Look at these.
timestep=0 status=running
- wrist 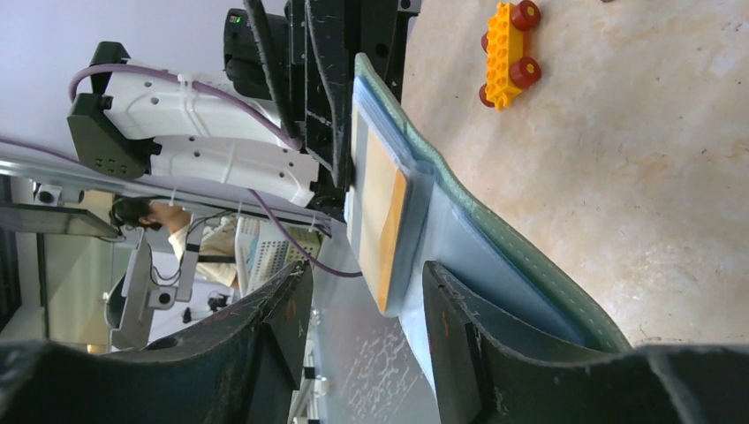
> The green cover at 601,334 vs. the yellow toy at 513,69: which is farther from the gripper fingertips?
The yellow toy.
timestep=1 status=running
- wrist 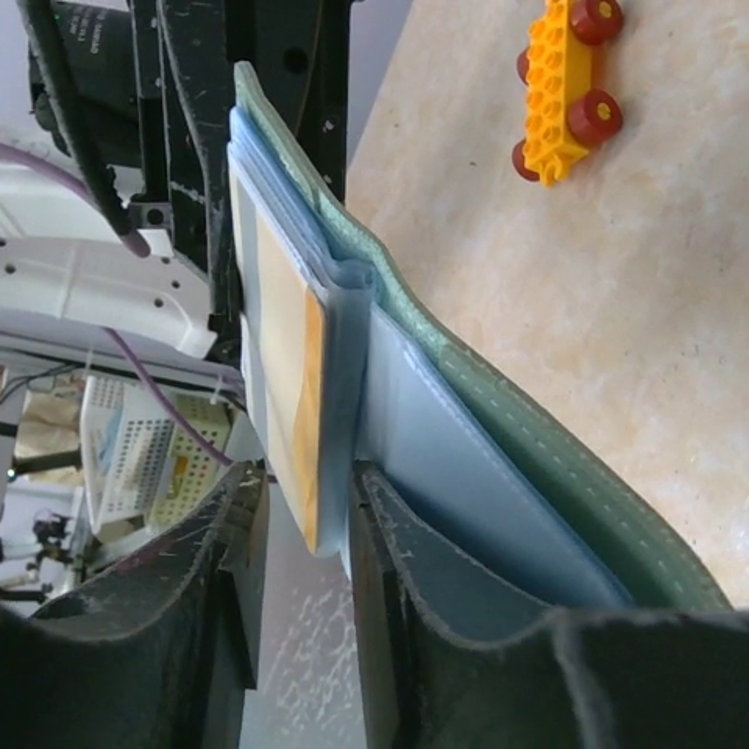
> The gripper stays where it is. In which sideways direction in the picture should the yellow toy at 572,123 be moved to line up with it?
Left.
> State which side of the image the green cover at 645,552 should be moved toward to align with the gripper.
Left.
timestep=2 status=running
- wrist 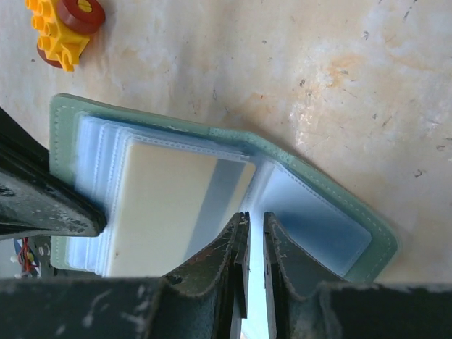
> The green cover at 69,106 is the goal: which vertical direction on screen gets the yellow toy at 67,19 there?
Down.
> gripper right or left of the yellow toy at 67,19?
Right.
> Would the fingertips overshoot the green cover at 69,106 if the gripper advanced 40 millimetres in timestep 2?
Yep.
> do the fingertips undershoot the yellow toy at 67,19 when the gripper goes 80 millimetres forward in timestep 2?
Yep.
